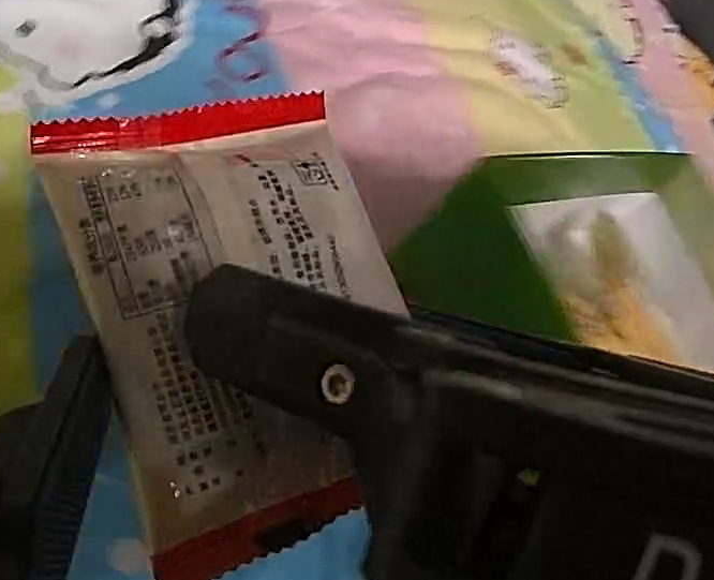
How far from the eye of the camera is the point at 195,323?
0.102 meters

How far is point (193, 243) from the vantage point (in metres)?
0.117

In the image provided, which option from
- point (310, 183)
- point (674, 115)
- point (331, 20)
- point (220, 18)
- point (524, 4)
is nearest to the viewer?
point (310, 183)

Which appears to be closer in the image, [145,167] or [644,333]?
[145,167]

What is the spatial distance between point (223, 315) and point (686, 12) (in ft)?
2.705

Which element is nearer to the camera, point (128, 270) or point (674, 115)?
point (128, 270)

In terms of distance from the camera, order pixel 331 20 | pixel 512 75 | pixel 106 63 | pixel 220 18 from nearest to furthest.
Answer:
pixel 106 63, pixel 220 18, pixel 331 20, pixel 512 75

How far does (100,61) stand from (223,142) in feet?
0.467

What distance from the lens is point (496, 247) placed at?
0.705 ft

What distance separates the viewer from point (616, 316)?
0.277 meters

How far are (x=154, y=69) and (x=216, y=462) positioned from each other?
0.624 feet

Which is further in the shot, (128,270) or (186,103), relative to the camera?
(186,103)

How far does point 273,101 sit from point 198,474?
7.9 cm

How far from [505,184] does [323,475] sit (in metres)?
0.151

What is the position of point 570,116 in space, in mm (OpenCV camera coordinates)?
(153, -115, 432)

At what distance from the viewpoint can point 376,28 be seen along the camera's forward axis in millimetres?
347

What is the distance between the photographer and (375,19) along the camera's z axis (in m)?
0.350

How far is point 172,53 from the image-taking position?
257 millimetres

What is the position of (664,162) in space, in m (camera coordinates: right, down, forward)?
(0.169, -0.062, 0.325)

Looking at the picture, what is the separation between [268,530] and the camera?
0.123 m

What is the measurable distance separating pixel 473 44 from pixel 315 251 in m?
0.317

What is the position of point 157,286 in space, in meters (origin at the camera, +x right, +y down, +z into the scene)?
(-0.035, 0.000, 0.112)

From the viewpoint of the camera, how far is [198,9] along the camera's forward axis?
0.913 ft
